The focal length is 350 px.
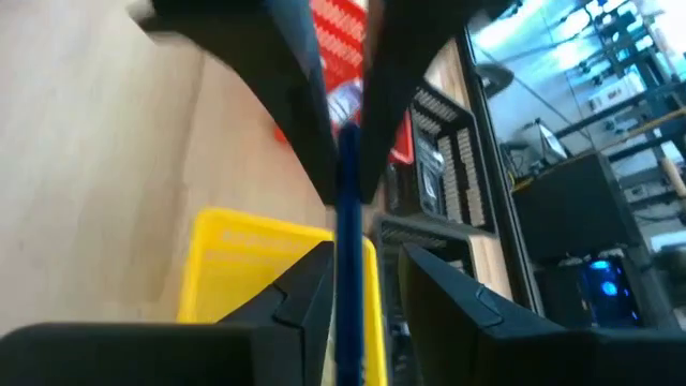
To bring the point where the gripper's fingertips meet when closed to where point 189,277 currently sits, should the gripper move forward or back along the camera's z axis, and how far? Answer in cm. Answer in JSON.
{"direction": "forward", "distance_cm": 4.4}

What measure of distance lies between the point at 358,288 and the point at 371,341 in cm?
11.1

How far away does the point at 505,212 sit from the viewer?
1.502 ft

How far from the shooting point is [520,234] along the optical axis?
0.455m

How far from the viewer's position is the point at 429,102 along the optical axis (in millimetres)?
380

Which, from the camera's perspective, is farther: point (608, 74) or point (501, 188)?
point (608, 74)

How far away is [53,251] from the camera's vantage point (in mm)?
170

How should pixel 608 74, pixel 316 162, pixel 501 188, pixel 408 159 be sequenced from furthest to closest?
pixel 608 74 → pixel 501 188 → pixel 408 159 → pixel 316 162

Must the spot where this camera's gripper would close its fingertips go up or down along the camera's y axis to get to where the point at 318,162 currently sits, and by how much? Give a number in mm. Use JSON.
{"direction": "up", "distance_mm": 28}

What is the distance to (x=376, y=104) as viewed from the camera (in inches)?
3.61

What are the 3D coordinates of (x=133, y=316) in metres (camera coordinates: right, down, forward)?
(-0.109, 0.064, 0.181)

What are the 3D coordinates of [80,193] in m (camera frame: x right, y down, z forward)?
(-0.140, 0.000, 0.186)

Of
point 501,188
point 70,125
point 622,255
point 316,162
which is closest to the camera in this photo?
point 316,162

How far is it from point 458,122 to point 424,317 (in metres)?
0.362

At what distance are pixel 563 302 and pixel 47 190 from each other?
2689 millimetres

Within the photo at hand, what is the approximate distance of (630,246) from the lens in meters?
2.002

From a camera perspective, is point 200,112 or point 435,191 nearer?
point 200,112

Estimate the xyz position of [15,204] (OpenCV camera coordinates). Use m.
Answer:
(-0.158, 0.005, 0.168)

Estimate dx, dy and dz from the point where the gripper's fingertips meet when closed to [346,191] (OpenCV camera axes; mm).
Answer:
(-9, -19, 5)

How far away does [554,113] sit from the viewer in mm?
3885

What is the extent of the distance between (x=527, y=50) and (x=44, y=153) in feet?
15.698

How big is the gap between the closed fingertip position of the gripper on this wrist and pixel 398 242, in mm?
174

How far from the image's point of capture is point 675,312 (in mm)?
2130

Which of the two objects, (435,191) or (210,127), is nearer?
(210,127)

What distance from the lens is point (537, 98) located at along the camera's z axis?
3696 mm

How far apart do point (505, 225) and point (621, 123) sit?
11.449ft

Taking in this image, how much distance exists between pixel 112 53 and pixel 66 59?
2.6 cm
